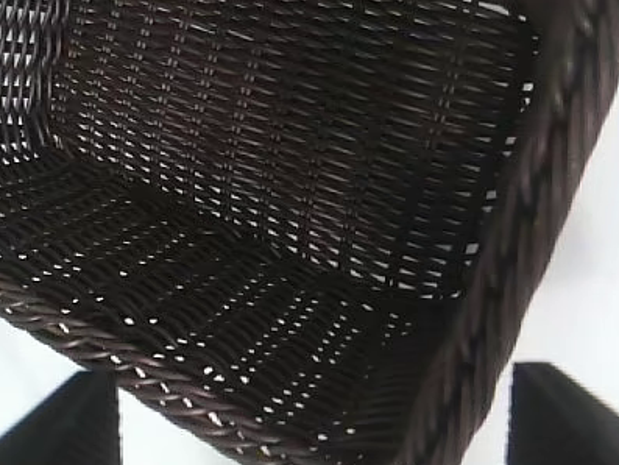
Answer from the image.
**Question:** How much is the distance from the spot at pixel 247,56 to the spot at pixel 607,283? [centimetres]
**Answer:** ~17.2 cm

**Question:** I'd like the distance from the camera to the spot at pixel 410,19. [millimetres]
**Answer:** It's about 318 mm away.

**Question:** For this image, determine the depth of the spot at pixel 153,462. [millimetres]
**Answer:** About 353 mm from the camera.

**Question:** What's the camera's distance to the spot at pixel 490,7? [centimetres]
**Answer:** Roughly 30.6 cm.

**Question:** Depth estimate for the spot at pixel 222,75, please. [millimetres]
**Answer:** The camera is 346 mm from the spot at pixel 222,75.

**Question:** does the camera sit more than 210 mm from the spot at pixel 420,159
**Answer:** Yes

